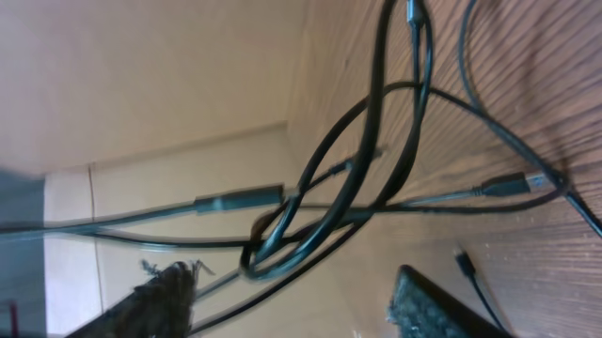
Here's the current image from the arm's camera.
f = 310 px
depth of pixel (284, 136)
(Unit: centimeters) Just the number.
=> 109.1
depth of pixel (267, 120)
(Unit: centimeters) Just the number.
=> 98.3
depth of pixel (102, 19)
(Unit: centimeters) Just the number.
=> 45.8
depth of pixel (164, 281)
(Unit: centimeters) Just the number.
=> 7.8
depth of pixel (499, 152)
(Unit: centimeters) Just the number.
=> 24.9
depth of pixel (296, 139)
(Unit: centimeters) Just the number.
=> 95.5
